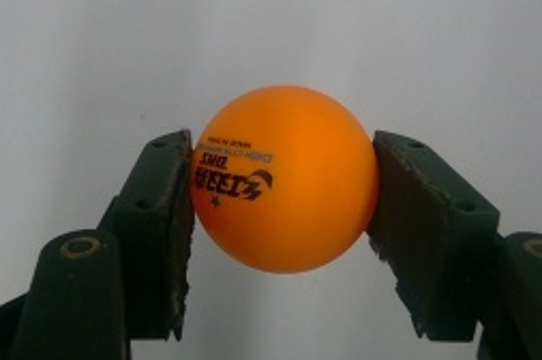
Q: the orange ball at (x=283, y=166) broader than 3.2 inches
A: Nope.
